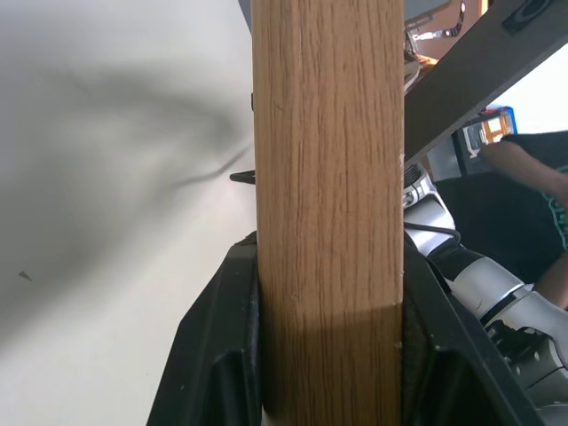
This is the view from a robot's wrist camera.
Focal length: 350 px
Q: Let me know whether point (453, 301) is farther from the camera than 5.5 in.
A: No.
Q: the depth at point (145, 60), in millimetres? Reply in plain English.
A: Point (145, 60) has a depth from the camera of 295 mm.
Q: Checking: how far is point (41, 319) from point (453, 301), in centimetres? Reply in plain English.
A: Point (41, 319) and point (453, 301) sit about 19.2 cm from each other.
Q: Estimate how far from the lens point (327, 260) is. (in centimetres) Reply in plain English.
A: Point (327, 260) is at a depth of 6.8 cm.
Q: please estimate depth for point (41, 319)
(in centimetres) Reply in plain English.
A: In this image, the depth of point (41, 319) is roughly 17.4 cm.
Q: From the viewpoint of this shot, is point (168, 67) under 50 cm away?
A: Yes.
